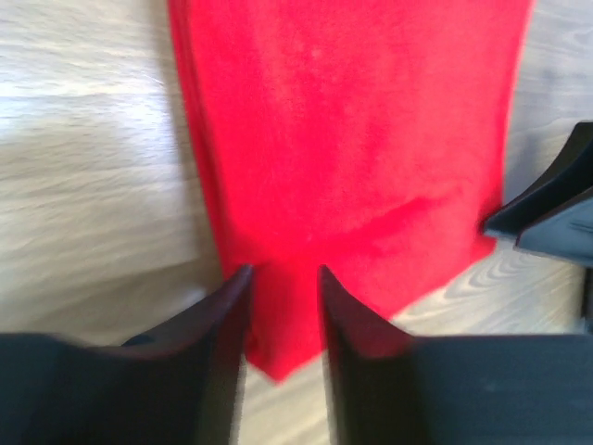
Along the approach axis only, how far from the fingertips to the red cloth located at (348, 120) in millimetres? Roughly 82 mm
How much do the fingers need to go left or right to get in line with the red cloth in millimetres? Right: 32 mm
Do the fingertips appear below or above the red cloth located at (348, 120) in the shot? Below
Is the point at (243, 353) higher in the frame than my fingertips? No
